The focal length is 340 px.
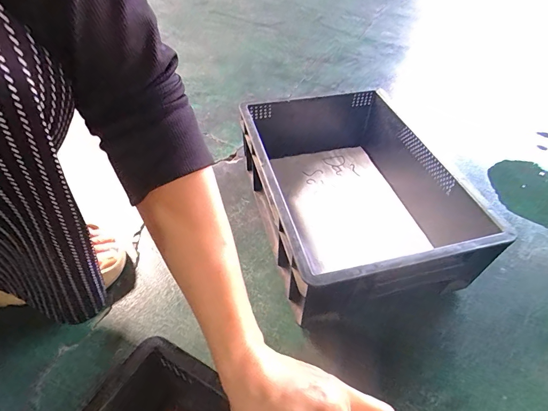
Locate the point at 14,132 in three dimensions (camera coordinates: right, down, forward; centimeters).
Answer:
(-14.0, -3.9, 18.4)

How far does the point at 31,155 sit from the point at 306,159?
484 mm

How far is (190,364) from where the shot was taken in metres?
0.276

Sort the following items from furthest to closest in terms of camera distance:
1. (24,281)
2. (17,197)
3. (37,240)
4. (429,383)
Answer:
(429,383) → (24,281) → (37,240) → (17,197)

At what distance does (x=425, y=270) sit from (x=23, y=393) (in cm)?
44.8

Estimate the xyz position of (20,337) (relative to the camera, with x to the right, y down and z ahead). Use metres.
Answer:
(-0.301, 0.156, 0.404)

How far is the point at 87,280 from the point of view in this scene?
31.3 cm

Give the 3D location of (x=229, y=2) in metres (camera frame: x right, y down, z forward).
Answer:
(-0.172, -0.781, 1.313)

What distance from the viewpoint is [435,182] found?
1.571 ft

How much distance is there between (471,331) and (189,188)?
394 millimetres

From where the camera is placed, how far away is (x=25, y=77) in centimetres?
17.2

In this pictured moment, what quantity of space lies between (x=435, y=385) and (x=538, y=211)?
1.302 feet

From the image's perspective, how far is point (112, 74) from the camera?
7.84 inches

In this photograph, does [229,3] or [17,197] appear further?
[229,3]

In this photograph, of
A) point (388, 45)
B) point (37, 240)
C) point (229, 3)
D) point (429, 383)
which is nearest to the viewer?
point (37, 240)

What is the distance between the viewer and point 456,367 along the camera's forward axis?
0.393 metres

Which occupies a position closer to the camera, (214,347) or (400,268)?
(214,347)

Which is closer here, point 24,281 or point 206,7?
point 24,281

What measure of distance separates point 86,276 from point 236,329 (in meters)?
0.162

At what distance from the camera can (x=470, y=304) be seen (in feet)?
1.466

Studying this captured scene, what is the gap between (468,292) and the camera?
0.456 meters

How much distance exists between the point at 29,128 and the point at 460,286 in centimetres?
49.4

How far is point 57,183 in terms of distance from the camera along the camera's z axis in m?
0.221
